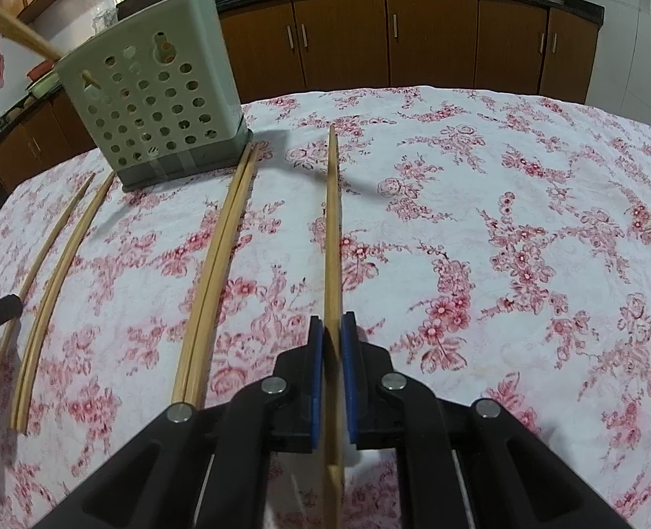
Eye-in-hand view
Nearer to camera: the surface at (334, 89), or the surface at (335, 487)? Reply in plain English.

Out of the surface at (334, 89) and the surface at (335, 487), closest to the camera is the surface at (335, 487).

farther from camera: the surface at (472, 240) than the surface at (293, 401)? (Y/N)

Y

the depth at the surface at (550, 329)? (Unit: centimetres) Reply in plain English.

Seen from the camera, the surface at (550, 329) lies at a depth of 11.4 centimetres.

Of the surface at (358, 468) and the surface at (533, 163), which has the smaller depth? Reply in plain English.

Measured from the camera, the closer of the surface at (358, 468) and the surface at (533, 163) is the surface at (358, 468).

